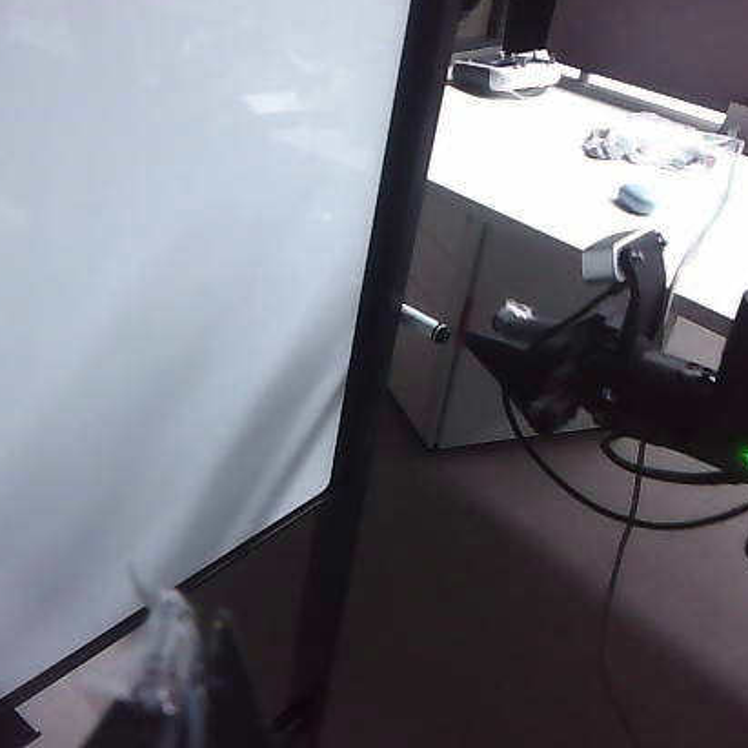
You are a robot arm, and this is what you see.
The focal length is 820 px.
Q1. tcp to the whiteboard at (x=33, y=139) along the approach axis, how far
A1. 308 mm

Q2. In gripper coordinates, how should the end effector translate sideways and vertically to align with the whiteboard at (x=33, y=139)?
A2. 106 mm left, 36 mm down

